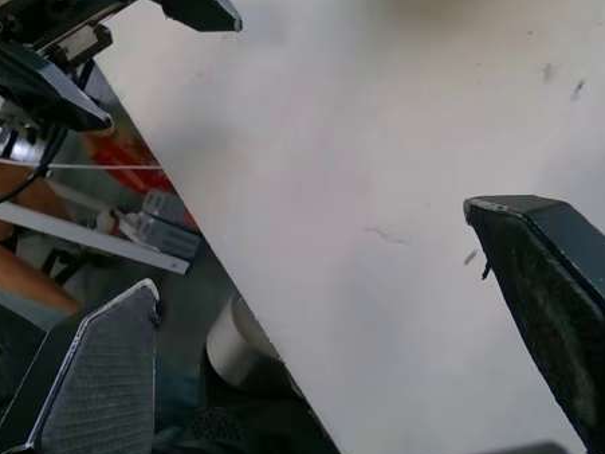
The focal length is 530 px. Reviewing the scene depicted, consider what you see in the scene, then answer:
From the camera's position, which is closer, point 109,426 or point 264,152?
point 109,426

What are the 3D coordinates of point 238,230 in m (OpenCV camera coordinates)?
(-0.030, 0.002, 0.239)

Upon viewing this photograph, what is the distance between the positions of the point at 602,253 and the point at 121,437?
0.075m

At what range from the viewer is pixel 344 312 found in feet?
0.622

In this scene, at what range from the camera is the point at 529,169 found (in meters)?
0.158

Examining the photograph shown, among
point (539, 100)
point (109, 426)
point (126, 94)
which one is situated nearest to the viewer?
point (109, 426)

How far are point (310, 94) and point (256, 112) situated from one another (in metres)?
0.031

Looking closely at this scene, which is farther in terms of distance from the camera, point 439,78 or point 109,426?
point 439,78

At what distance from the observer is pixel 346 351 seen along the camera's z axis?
0.599ft

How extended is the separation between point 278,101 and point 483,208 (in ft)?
0.535

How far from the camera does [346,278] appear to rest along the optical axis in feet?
0.634

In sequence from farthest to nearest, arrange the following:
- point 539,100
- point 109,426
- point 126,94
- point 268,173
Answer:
point 126,94 > point 268,173 > point 539,100 > point 109,426

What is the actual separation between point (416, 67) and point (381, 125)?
2.5cm

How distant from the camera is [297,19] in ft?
0.847

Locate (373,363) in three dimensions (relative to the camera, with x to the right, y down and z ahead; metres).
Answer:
(0.023, 0.045, 0.173)

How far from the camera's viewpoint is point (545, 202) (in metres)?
0.086

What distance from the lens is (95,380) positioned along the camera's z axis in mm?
77

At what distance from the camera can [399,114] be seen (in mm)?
200

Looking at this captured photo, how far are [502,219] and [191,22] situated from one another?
228 mm

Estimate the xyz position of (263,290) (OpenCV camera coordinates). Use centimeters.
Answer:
(-1.6, 2.7, 22.0)

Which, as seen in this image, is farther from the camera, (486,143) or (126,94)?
(126,94)

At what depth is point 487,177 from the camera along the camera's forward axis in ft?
0.549

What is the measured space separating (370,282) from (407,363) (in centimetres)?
3.3
